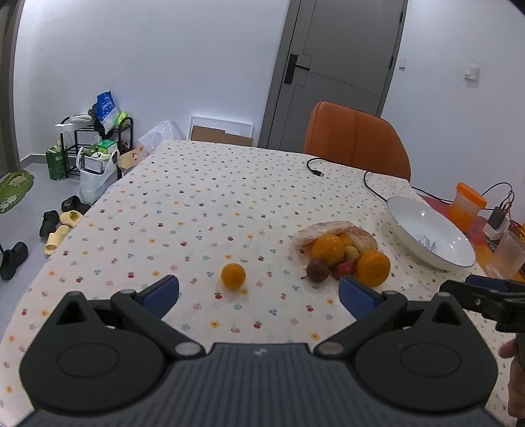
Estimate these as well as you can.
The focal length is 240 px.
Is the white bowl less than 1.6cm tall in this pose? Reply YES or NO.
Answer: NO
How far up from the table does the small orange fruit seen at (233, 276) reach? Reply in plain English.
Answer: Its top is 1.9cm up.
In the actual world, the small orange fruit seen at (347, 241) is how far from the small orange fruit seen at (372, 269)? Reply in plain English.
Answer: Roughly 6.0cm in a straight line.
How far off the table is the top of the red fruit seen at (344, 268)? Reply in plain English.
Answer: Its top is 2.1cm up.
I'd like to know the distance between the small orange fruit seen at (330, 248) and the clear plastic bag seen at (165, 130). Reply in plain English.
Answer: Just about 154.3cm.
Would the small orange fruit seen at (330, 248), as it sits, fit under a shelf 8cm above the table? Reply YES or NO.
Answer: YES
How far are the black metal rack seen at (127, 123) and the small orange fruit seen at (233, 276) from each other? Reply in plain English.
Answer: That's roughly 178.8cm.
